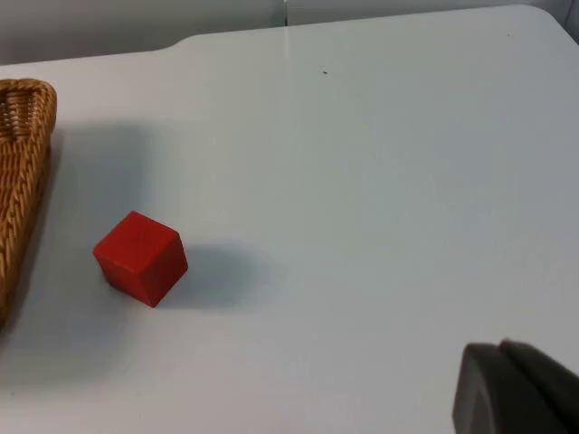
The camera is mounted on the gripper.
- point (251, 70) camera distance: 69 cm
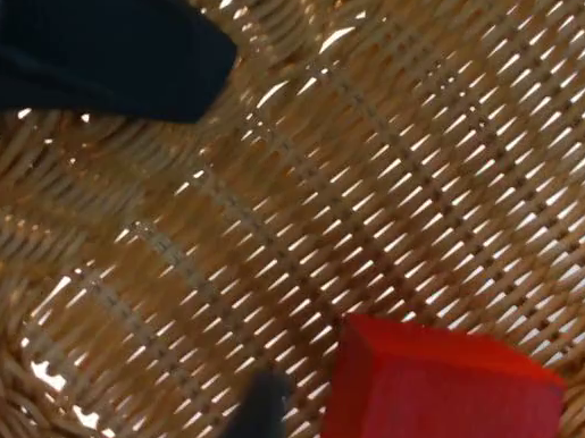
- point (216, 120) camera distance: 18 cm
